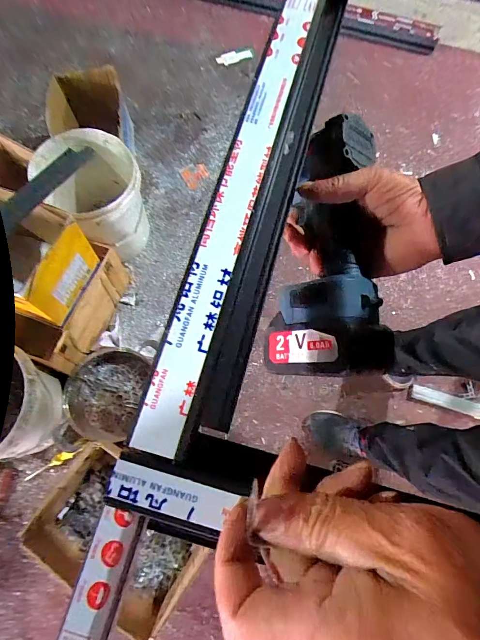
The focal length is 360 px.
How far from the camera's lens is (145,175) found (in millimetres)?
1322

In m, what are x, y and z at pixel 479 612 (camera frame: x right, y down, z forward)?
(0.084, 0.102, 0.127)

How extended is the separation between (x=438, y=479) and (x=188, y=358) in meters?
0.674

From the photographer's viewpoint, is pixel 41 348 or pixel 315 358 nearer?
pixel 315 358

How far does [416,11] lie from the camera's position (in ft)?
5.346

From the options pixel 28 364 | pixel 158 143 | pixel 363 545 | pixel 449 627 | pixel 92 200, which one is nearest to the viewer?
pixel 449 627

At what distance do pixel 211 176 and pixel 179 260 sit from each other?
0.350 m

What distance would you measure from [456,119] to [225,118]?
980mm

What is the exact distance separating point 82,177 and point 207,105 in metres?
0.603

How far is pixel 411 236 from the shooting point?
0.325 m

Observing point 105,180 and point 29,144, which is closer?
point 105,180

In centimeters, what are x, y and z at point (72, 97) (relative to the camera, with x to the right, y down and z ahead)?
(-53.5, -71.3, 116.1)

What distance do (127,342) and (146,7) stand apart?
1520 mm

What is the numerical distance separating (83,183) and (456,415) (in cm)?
136.9

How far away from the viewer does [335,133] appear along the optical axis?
35.7cm

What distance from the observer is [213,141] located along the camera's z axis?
4.565ft

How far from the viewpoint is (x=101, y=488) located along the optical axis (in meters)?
0.936

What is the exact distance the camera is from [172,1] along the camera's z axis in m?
1.598

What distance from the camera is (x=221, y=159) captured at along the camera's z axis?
138.0cm

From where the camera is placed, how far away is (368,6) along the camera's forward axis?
5.433 ft

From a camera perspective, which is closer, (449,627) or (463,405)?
(449,627)

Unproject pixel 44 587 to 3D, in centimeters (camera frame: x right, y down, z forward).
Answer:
(-50.8, 69.7, 94.5)

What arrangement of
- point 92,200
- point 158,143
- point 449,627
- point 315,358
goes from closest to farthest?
1. point 449,627
2. point 315,358
3. point 92,200
4. point 158,143
